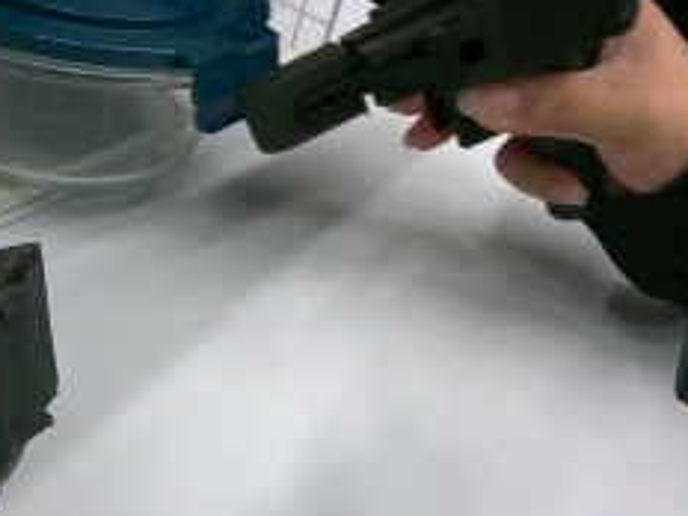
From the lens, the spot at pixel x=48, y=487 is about 6.6 inches away.
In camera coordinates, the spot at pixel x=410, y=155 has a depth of 14.9 inches.
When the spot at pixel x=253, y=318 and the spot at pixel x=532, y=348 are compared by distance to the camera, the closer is the spot at pixel x=253, y=318.
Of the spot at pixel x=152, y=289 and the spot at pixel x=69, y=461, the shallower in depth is the spot at pixel x=69, y=461.
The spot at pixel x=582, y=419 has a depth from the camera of 10.2 inches.
